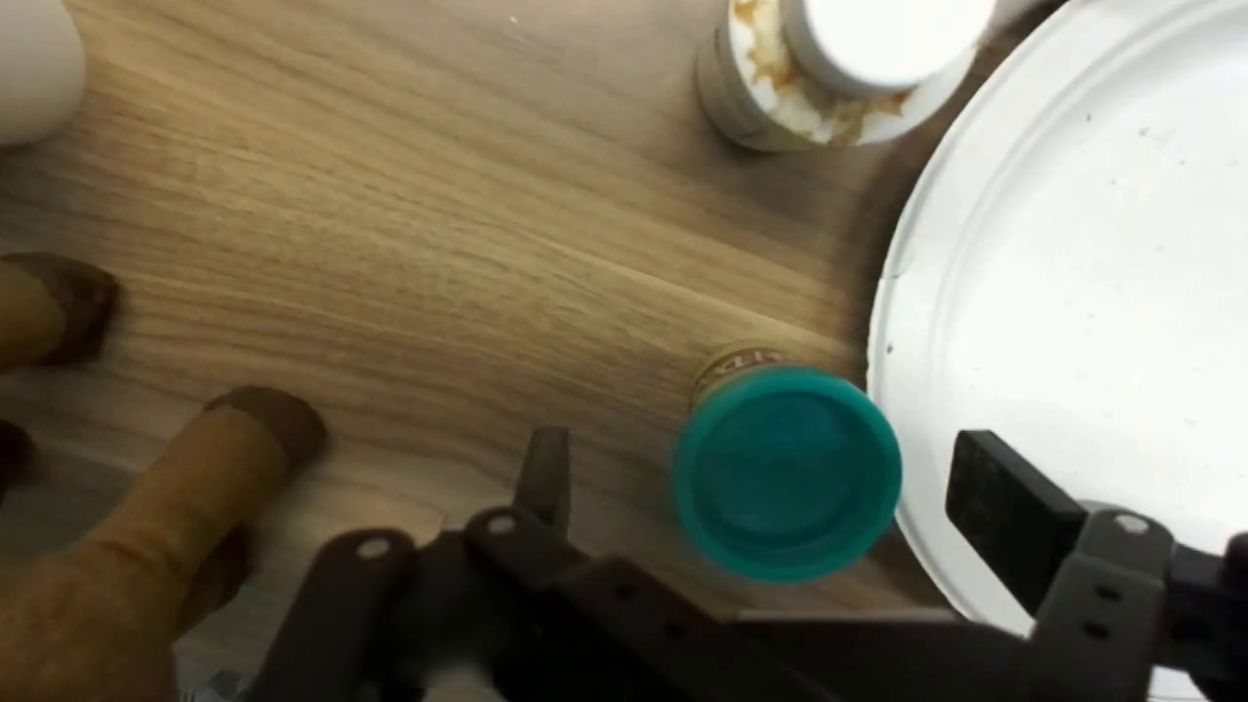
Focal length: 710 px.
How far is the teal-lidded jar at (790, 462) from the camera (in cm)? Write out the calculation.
Actual span ~ 5.4 cm
Opposite edges: (752, 579), (820, 371)
Span in the image = sqrt((820 - 752)**2 + (579 - 371)**2) = 219 px
Depth = focal length * actual span / span in the image = 710 * 5.4 / 219 = 17.5 cm
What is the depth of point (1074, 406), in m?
0.210
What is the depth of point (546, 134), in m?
0.193
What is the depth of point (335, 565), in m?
0.102
